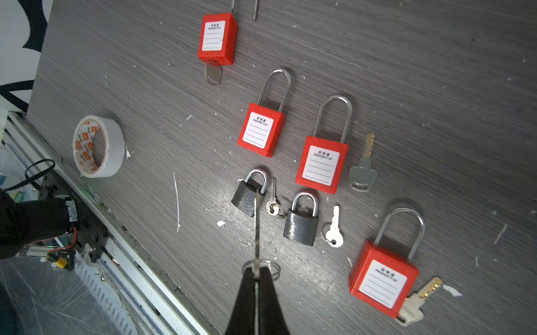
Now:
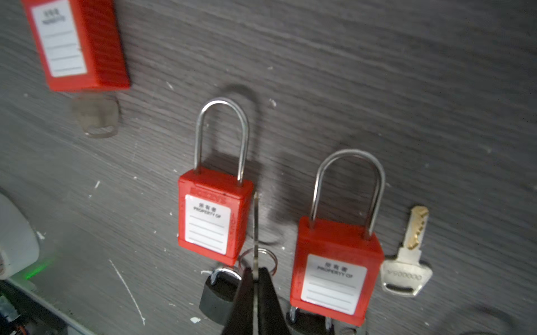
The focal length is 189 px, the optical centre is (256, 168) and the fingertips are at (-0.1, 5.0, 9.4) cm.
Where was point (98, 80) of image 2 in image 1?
[225, 54]
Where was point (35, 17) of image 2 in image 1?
[206, 26]
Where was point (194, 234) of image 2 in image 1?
[249, 136]
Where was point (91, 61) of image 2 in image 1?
[225, 45]
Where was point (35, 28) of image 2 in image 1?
[203, 30]
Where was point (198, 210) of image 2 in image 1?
[255, 121]
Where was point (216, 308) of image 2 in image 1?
[246, 199]
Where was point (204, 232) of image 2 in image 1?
[255, 135]
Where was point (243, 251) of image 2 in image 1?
[274, 153]
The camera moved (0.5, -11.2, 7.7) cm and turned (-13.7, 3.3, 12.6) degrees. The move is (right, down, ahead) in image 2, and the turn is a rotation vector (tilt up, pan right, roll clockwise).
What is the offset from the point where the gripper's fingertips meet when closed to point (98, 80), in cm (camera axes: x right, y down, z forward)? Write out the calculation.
Match in image 1: (225, 54)
Lens distortion: small, but non-square pixels can throw off triangulation
Estimated depth ~ 9.9 cm
Right of the camera ~ -8.3 cm
Down from the camera ~ -4.4 cm
From the fingertips = (right, down, depth) - fingertips = (-8.3, -4.4, 9.9) - (-0.1, 5.0, 9.4) = (-8.2, -9.4, 0.5) cm
Between the fingers? no
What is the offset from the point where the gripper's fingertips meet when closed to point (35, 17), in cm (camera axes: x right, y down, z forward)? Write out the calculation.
Match in image 1: (206, 26)
Lens distortion: small
Corrected for the turn = (206, 26) rotated by (13.7, -3.3, -12.6) degrees = (136, -45)
Disparity in x = 136 - 35 = 101 px
Pixels from centre = 136 - 256 = -120 px
Depth = (focal length * move right - pixels from centre * move ahead) / disparity = (189 * 0.5 - (-120) * 7.7) / 101 = (94.5 - (-924)) / 101 = 1018.5 / 101 = 10.1 cm
Right of the camera ~ -11.9 cm
Down from the camera ~ -7.7 cm
From the fingertips = (right, down, depth) - fingertips = (-11.9, -7.7, 10.1) - (-0.1, 5.0, 9.4) = (-11.8, -12.7, 0.7) cm
Between the fingers? no
